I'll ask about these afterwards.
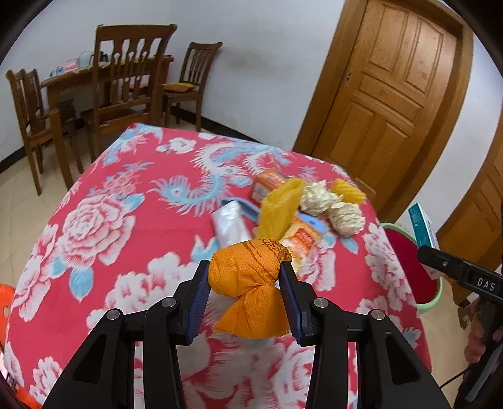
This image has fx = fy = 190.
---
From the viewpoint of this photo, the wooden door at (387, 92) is 94 centimetres away.
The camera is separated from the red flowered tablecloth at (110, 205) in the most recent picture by 21 centimetres.
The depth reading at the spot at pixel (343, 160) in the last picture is 144 centimetres.
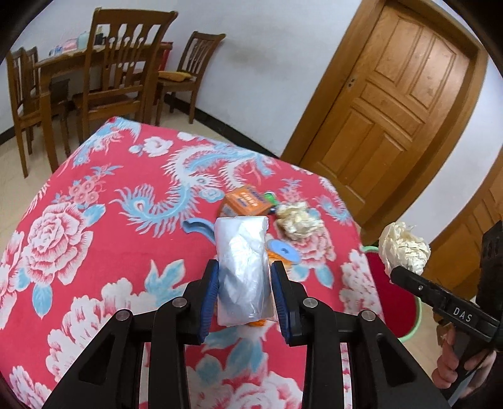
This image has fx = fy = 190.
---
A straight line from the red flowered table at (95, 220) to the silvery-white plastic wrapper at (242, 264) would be 20 centimetres long.
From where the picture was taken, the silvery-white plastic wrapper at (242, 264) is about 11 centimetres away.
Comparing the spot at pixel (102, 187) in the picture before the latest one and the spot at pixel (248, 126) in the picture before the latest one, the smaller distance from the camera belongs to the spot at pixel (102, 187) in the picture before the latest one.
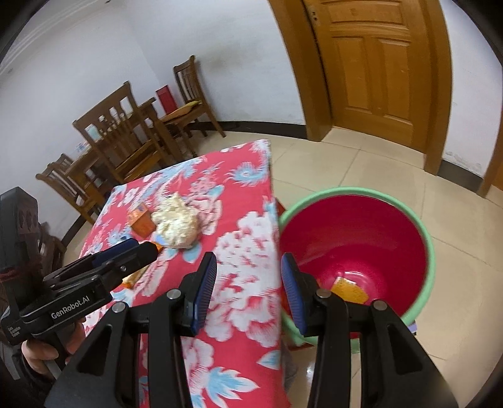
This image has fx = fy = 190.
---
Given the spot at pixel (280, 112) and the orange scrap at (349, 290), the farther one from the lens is the spot at pixel (280, 112).
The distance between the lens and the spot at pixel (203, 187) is 38 centimetres.
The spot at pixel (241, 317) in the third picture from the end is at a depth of 10 centimetres.
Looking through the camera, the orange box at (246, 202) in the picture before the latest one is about 23 centimetres away.
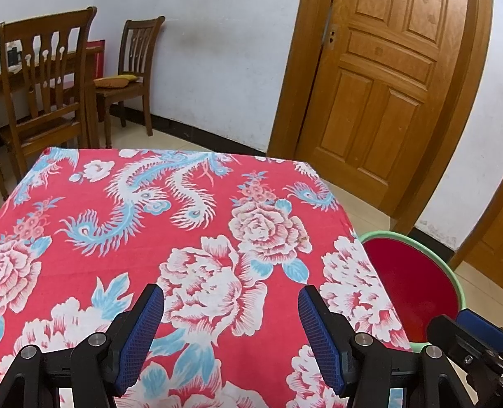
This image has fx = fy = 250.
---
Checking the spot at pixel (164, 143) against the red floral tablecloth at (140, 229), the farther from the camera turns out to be the spot at pixel (164, 143).
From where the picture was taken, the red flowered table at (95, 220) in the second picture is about 18 centimetres away.
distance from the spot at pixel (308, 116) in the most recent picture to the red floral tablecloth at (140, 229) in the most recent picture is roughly 150 centimetres
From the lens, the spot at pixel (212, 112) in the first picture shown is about 168 centimetres away.
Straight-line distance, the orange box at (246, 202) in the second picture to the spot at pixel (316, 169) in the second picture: 151 centimetres.
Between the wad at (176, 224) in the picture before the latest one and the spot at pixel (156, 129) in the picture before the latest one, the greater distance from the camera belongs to the spot at pixel (156, 129) in the picture before the latest one.
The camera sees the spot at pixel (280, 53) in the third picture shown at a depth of 94 centimetres.
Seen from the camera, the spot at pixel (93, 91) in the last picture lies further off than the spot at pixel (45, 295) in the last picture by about 86 centimetres.
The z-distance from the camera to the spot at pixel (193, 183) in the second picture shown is 29 centimetres.
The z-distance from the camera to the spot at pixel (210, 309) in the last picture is 23 centimetres.
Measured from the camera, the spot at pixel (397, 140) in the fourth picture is 131 centimetres away.
